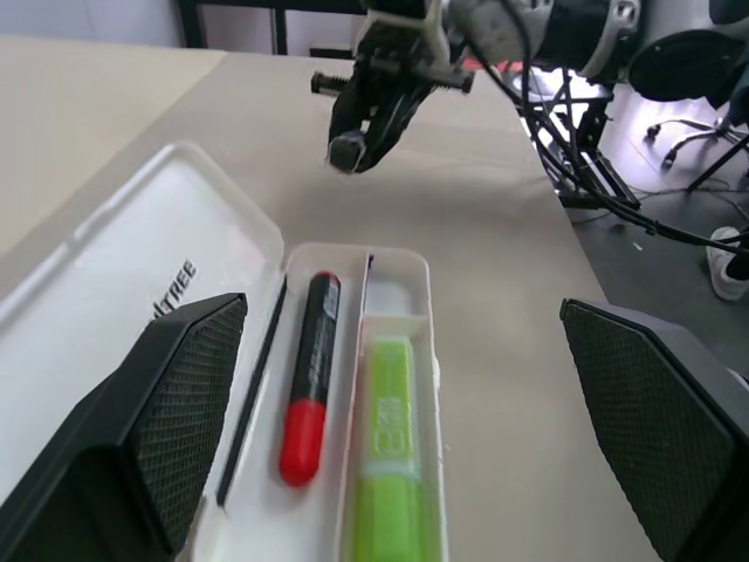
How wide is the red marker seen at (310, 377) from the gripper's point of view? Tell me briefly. 17 mm wide.
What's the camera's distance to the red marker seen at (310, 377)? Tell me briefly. Maybe 216 mm.
